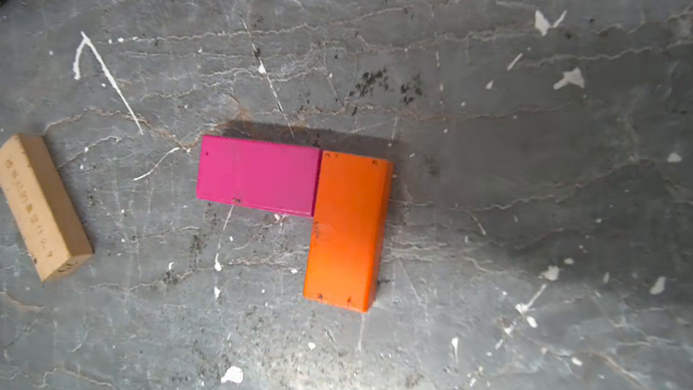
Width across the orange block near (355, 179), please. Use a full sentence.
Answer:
The breadth of the orange block near (355, 179) is about 1.2 in.
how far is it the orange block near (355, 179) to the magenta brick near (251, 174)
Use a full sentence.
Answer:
The 3D distance between the orange block near (355, 179) and the magenta brick near (251, 174) comes to 1.9 in.
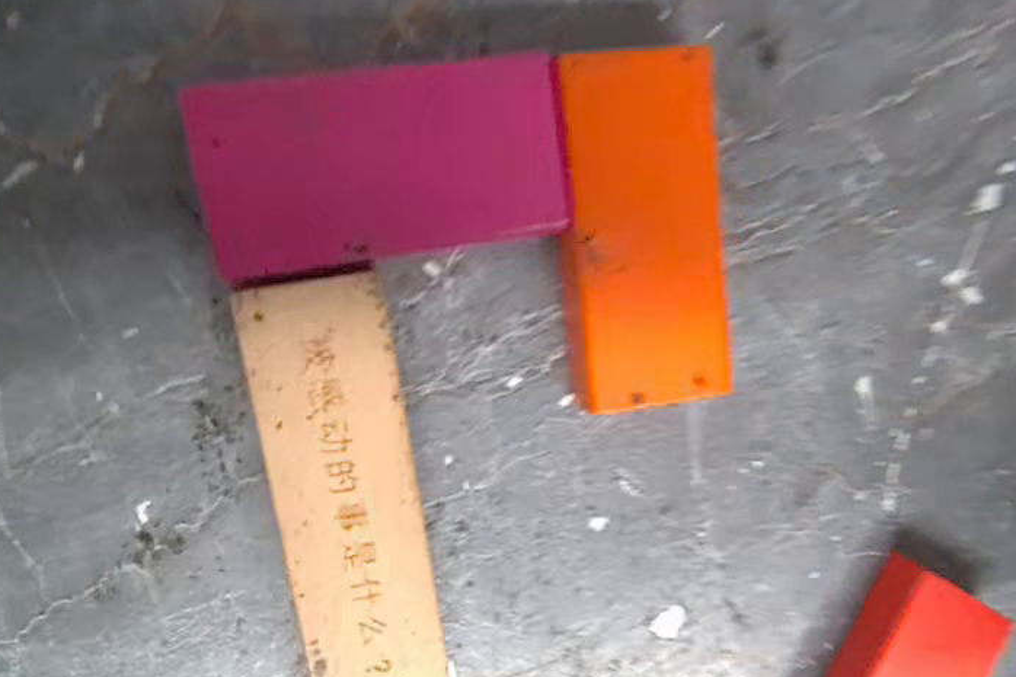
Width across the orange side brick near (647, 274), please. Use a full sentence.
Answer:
The breadth of the orange side brick near (647, 274) is about 1.2 in.
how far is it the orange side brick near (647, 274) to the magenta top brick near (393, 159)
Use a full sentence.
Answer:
The 3D distance between the orange side brick near (647, 274) and the magenta top brick near (393, 159) comes to 1.9 in.
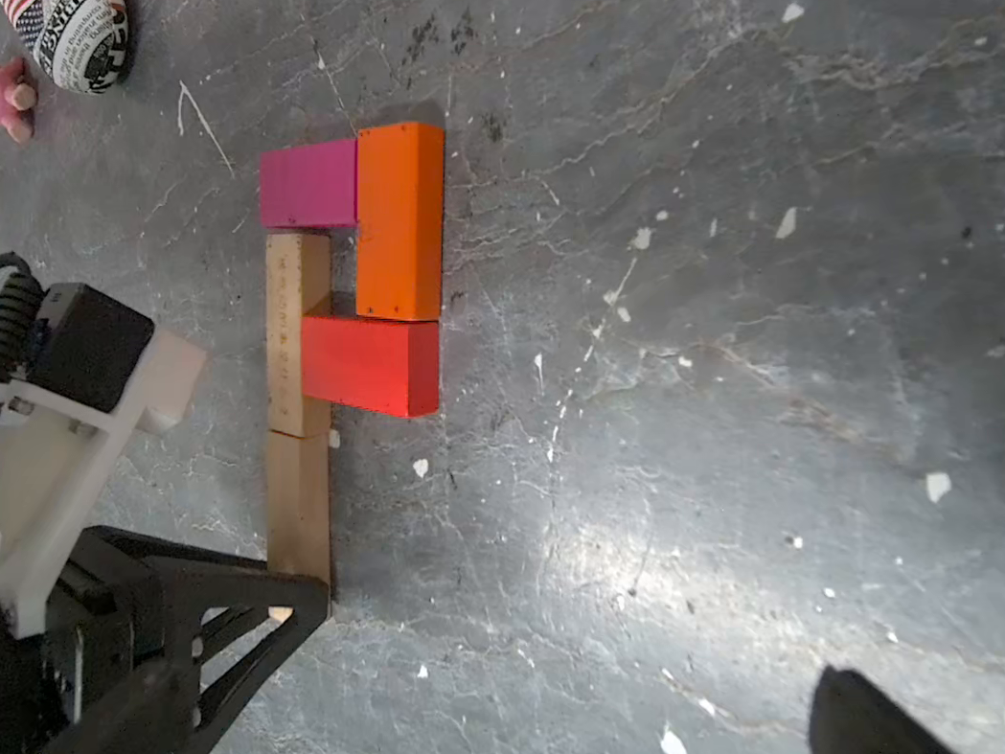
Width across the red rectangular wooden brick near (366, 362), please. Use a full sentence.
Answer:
The breadth of the red rectangular wooden brick near (366, 362) is about 1.2 in.
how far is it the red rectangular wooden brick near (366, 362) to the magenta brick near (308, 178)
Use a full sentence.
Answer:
The 3D distance between the red rectangular wooden brick near (366, 362) and the magenta brick near (308, 178) comes to 2.7 in.
